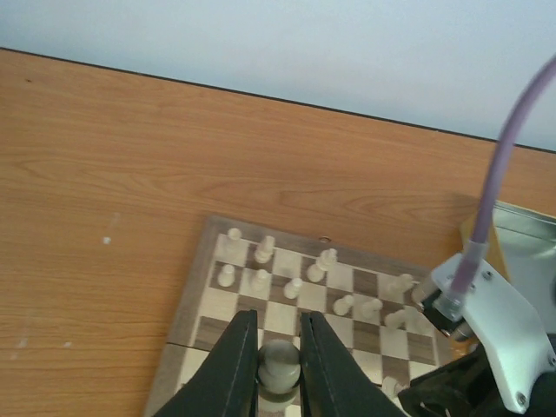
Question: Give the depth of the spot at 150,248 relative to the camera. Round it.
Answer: 37 cm

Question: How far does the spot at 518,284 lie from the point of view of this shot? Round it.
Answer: 47 cm

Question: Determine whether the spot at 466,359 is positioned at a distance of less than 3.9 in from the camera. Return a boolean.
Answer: false

